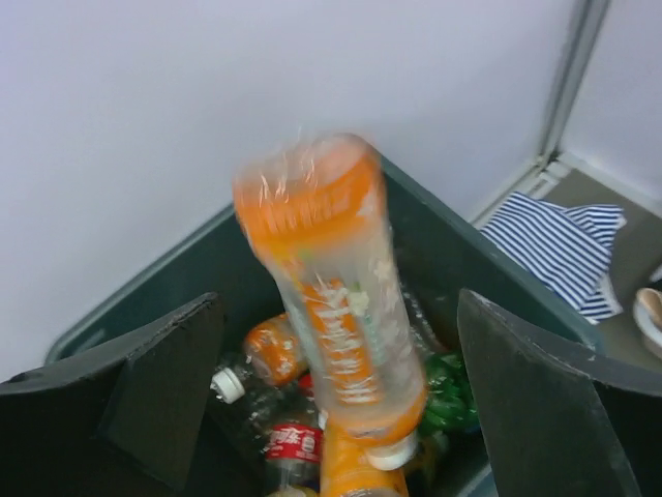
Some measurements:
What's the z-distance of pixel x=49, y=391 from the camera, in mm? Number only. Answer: 63
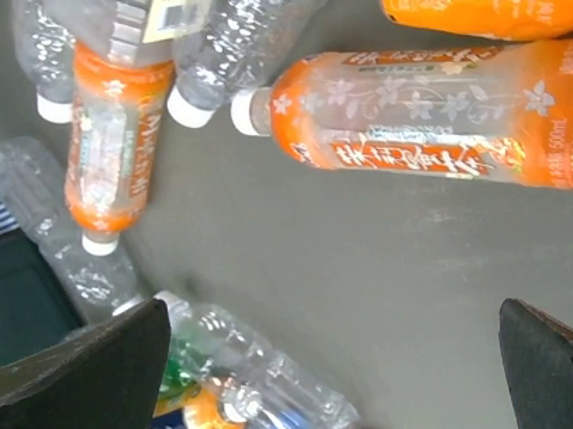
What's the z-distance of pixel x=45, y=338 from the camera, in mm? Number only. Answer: 664
